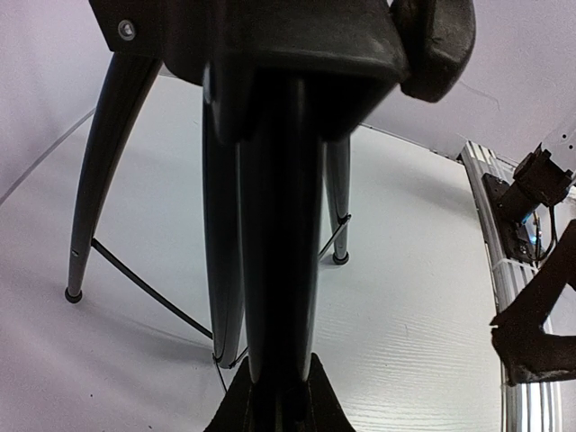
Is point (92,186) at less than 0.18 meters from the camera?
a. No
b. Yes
b
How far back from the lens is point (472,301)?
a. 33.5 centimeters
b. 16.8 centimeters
a
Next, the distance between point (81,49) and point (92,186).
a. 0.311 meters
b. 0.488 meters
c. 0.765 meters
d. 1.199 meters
b
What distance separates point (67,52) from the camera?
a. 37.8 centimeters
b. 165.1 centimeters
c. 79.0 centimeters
a
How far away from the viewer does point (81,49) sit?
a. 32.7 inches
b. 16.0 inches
b
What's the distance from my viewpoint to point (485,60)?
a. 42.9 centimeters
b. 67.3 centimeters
a
